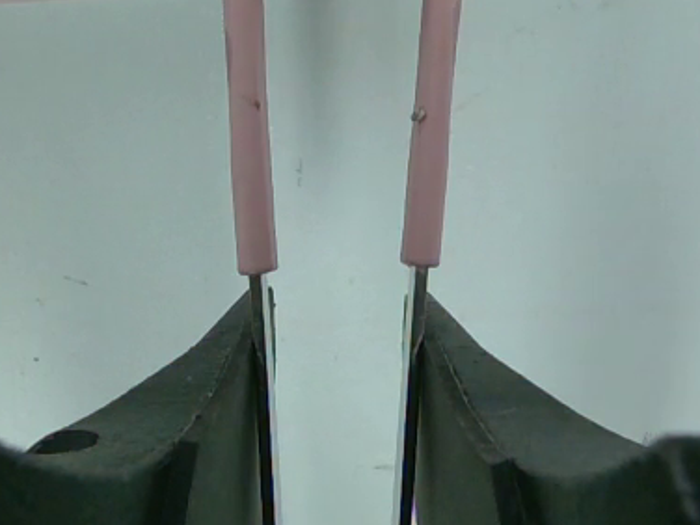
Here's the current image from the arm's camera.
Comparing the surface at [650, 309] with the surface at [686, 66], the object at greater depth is the surface at [650, 309].
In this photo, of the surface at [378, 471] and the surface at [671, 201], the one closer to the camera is the surface at [671, 201].
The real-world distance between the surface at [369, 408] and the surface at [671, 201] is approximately 135 mm.
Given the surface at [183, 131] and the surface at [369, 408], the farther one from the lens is the surface at [369, 408].
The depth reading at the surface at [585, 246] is 260 mm.
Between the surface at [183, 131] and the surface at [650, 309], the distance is 180 mm.
